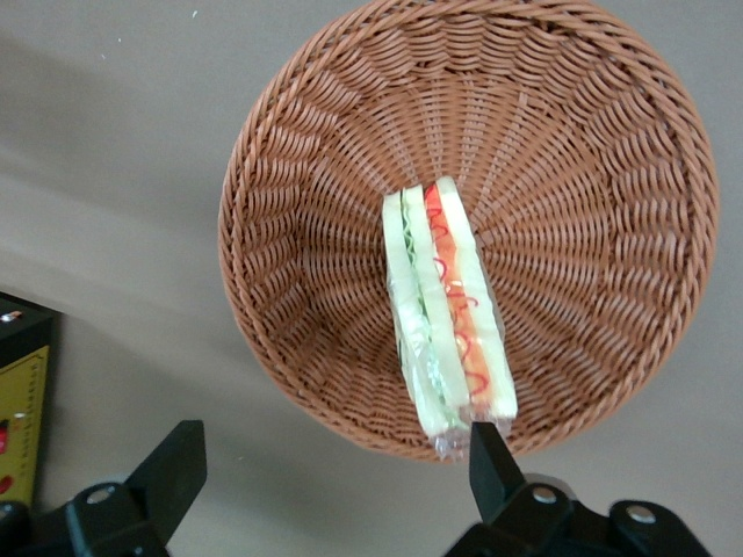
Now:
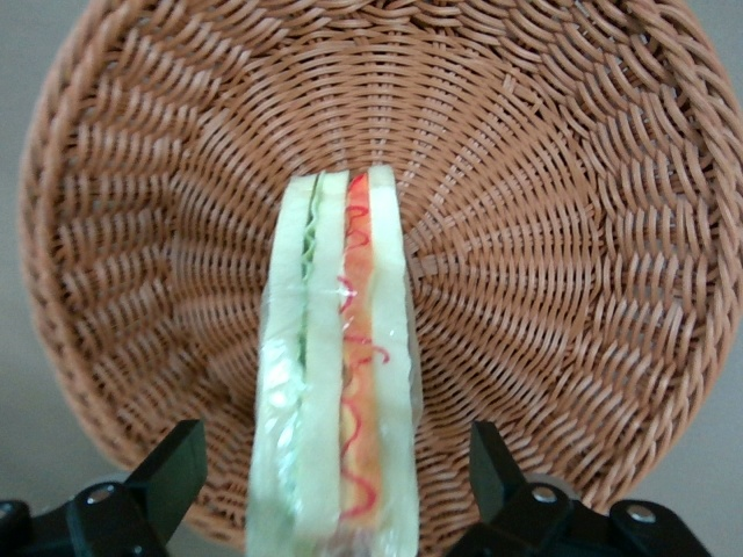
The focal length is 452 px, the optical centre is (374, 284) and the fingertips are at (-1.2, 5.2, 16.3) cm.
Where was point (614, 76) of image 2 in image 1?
[597, 84]
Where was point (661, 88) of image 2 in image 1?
[631, 89]
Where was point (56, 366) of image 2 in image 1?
[255, 349]
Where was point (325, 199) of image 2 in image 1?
[411, 207]
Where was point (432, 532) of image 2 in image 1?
[521, 423]
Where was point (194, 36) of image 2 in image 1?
[305, 118]
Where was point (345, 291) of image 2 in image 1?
[441, 267]
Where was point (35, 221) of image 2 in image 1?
[231, 258]
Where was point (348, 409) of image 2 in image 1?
[459, 336]
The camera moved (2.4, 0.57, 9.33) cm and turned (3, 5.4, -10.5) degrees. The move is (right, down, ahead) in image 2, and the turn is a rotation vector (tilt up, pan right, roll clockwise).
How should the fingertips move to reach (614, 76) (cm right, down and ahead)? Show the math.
In image 1: (597, 84)
Lens distortion: small
With the camera's turn undone = (597, 84) rotated by (-3, -5.4, 10.5) degrees = (571, 157)
Disparity in y = 157 - 76 = 81 px
Pixels from centre = 157 - 284 = -127 px
Depth = (focal length * move down - pixels from centre * move ahead) / disparity = (452 * 0.57 - (-127) * 9.33) / 81 = (257.64 - (-1184.91)) / 81 = 1442.55 / 81 = 17.8 cm
Right of the camera ~ 9.6 cm
Down from the camera ~ -8.3 cm
Offset = (right, down, depth) - fingertips = (9.6, -8.3, 17.8) - (-1.2, 5.2, 16.3) = (10.8, -13.5, 1.5) cm
Would the fingertips close on that exact spot? no
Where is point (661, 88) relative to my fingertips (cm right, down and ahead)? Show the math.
In image 1: (631, 89)
Lens distortion: small
With the camera's turn undone = (631, 89) rotated by (-3, -5.4, 10.5) degrees = (600, 168)
Disparity in y = 168 - 88 = 80 px
Pixels from centre = 168 - 284 = -116 px
Depth = (focal length * move down - pixels from centre * move ahead) / disparity = (452 * 0.57 - (-116) * 9.33) / 80 = (257.64 - (-1082.28)) / 80 = 1339.92 / 80 = 16.7 cm
Right of the camera ~ 10.7 cm
Down from the camera ~ -7.4 cm
Offset = (right, down, depth) - fingertips = (10.7, -7.4, 16.7) - (-1.2, 5.2, 16.3) = (11.9, -12.6, 0.4) cm
Would the fingertips close on that exact spot? no
